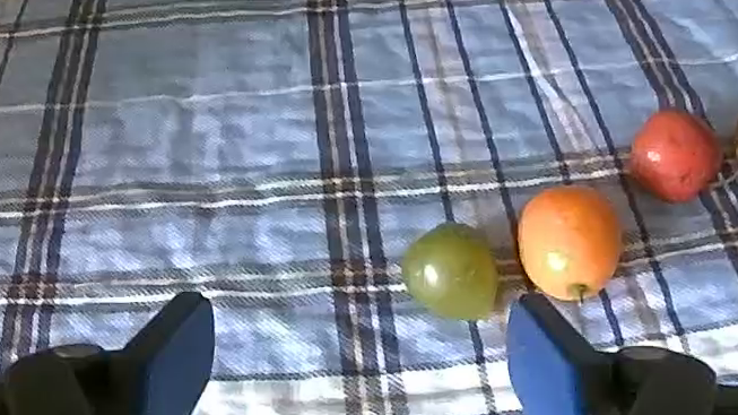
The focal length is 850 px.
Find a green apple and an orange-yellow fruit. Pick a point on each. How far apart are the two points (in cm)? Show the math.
Green apple: at (450, 270), depth ≈ 23.5 cm
Orange-yellow fruit: at (569, 241), depth ≈ 23.6 cm
Gap in the image plane ≈ 3.5 cm
Depth gap = 23.6 − 23.5 = 0.1 cm
Distance = √(gap in the image plane² + depth gap²) = √(3.5² + 0.1²) = 3.5 cm
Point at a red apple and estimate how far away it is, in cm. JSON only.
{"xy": [675, 155], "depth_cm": 25.7}
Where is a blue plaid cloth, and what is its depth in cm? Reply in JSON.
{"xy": [138, 86], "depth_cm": 32.3}
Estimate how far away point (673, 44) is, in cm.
32.6
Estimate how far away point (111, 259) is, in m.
0.265
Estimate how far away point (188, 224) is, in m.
0.274
